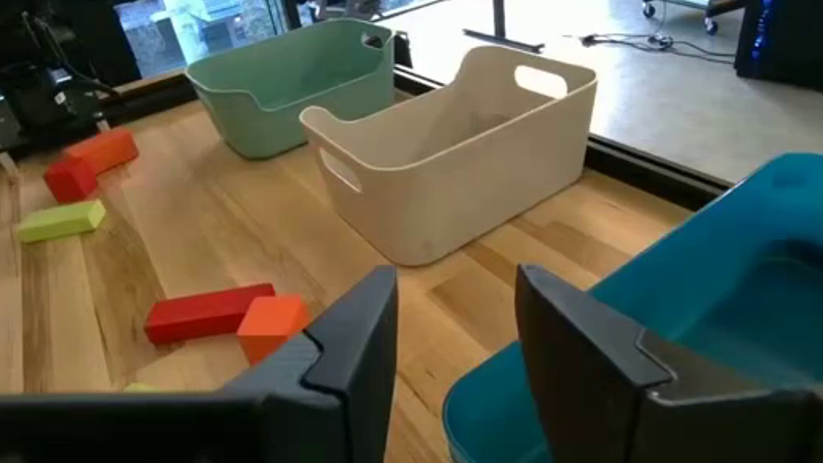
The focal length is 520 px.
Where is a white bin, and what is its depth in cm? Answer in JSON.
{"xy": [440, 165], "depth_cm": 30.7}
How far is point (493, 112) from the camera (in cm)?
48.4
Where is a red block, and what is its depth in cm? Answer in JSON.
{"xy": [202, 315], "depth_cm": 31.7}
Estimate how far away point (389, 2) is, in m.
3.693
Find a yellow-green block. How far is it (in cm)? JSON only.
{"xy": [71, 219], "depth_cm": 43.7}
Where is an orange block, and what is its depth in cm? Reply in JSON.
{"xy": [277, 320], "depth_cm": 28.1}
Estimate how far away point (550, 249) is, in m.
0.347
